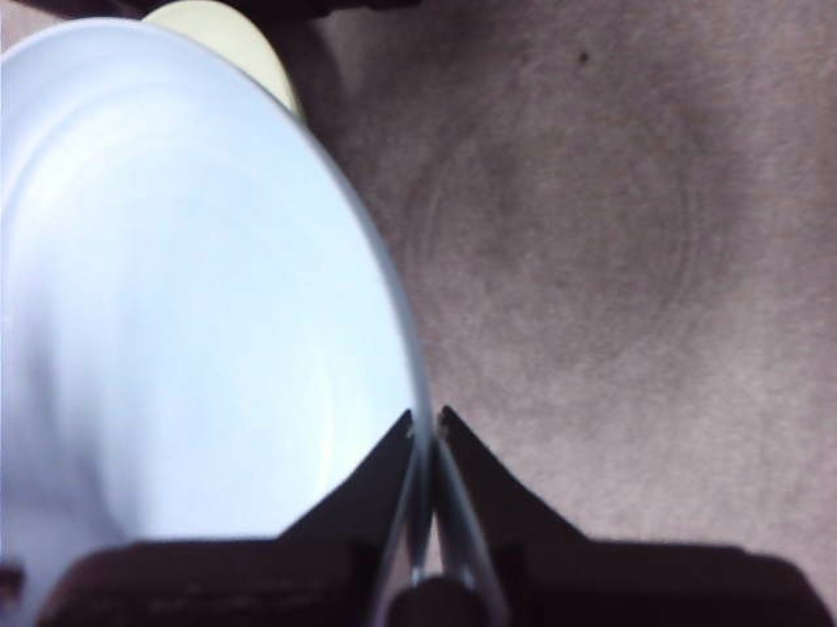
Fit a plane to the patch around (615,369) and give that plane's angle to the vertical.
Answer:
Approx. 90°
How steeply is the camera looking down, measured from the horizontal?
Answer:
Approx. 55°
